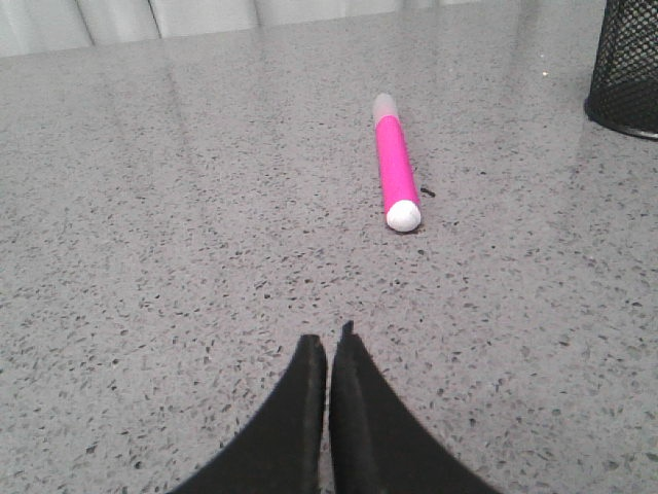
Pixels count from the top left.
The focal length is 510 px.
which of the pen located at 397,164 and the point at 184,286 does the camera see from farther away
=> the pen located at 397,164
Tell me the distance from the viewpoint to the point at 553,377. Answer in metres. Roughly is fine.
=> 0.16 metres
Taking depth into account, what's the distance between the point at 553,377 and the point at 169,225 (metres)? Roughly is fine.
=> 0.18 metres
For this image, determine the depth of the point at 169,225. Answer in metres. Roughly is fine.
=> 0.26 metres
How far is the point at 118,221 from me, looking through this camera (metres)? Roughly is fine.
=> 0.27 metres
